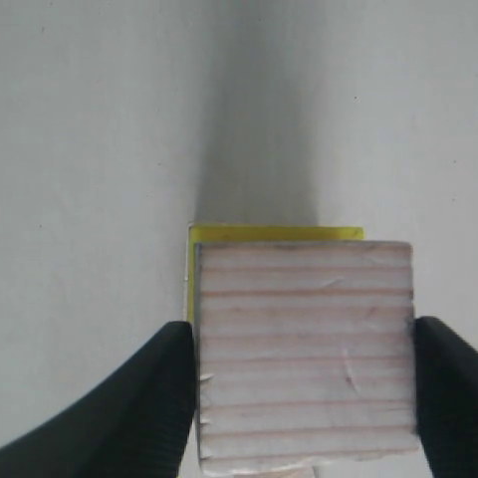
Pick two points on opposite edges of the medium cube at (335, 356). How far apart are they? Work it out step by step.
Actual span ≈ 4.8 cm
Endpoints: (198, 360), (413, 355)
Apparent span = sqrt((413 - 198)^2 + (360 - 355)^2) = 215 px
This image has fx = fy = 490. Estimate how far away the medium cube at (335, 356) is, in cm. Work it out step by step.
Depth = focal length * actual span / apparent span = 490 * 4.8 / 215 = 10.9 cm
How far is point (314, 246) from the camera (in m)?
0.111
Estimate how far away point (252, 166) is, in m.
0.310
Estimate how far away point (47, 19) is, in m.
0.300
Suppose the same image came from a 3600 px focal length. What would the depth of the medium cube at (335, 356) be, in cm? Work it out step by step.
Depth = focal length * actual span / apparent span = 3600 * 4.8 / 215 = 80.4 cm
